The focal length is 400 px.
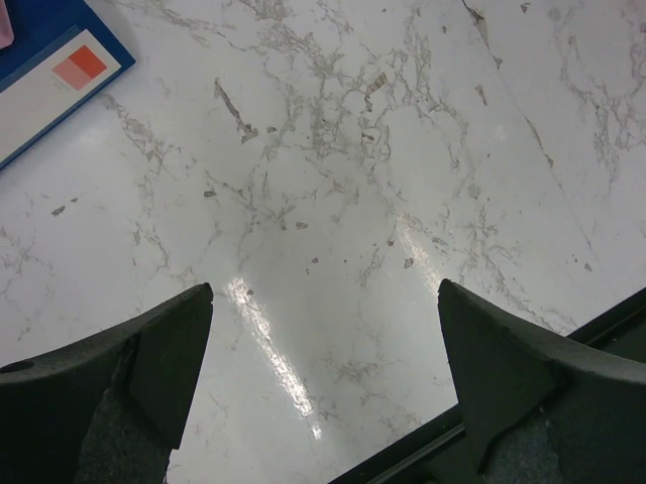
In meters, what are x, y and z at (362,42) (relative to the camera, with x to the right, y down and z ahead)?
(0.032, -0.186, 0.363)

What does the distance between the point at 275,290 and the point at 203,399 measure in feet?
0.374

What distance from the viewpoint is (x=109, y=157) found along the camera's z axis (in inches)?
13.38

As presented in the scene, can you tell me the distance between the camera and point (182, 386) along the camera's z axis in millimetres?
119

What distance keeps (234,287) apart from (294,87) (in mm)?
188

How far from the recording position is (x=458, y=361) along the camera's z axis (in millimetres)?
126

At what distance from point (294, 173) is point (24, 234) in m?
0.235

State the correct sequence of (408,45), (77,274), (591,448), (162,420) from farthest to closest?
(408,45) → (77,274) → (162,420) → (591,448)

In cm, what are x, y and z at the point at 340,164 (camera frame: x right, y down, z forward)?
(1.1, -7.2, 36.0)

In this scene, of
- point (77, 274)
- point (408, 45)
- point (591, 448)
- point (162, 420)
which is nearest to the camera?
point (591, 448)

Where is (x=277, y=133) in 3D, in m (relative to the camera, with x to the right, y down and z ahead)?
(-0.046, -0.099, 0.354)

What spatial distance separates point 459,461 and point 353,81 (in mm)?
367

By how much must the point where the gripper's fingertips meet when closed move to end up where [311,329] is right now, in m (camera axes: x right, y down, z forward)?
(-0.014, 0.058, 0.206)

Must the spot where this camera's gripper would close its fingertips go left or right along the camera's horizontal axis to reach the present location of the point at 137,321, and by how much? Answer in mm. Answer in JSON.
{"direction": "left", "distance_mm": 49}

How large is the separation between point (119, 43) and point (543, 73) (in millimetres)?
383

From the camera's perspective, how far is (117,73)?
325mm

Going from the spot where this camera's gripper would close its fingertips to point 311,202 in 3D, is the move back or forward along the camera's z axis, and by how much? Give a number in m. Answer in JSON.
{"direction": "forward", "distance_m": 0.207}

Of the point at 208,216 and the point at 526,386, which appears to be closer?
the point at 526,386

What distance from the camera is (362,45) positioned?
36.3 cm

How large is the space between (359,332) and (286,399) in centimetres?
8.9

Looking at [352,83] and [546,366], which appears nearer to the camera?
[546,366]

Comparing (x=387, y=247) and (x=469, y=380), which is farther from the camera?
(x=387, y=247)

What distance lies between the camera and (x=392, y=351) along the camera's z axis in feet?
1.190

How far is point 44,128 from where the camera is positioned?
319mm

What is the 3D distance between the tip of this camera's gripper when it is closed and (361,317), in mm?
219

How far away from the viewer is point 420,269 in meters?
0.366

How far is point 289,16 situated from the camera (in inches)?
14.06
